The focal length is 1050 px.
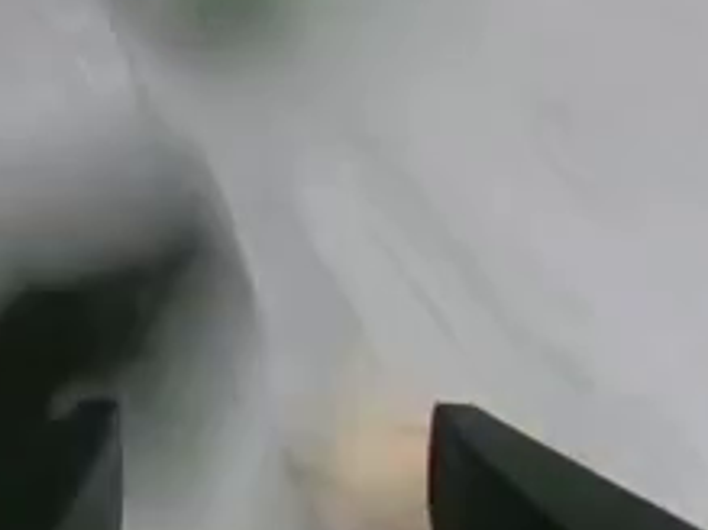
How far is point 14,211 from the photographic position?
1.204ft

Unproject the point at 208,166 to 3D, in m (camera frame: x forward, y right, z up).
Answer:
(0.361, -0.051, 0.034)

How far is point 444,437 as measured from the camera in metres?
0.103

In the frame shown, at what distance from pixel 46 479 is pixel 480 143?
27.5 cm

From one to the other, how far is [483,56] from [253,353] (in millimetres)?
133

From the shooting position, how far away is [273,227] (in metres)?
0.340

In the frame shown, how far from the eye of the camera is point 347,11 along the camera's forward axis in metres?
0.394

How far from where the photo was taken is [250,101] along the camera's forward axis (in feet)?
1.232

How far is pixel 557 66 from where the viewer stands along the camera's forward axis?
35.7cm

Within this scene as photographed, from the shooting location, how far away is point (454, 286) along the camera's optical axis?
0.314 meters

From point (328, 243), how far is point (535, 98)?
0.083 metres

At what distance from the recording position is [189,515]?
0.937 ft

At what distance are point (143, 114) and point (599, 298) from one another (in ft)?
0.580

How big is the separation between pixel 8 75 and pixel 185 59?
0.078m

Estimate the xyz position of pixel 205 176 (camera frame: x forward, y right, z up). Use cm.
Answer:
(35.9, -5.2, 3.1)

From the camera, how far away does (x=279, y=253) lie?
1.093 feet

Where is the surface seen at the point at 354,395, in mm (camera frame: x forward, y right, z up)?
(270, -1, -33)
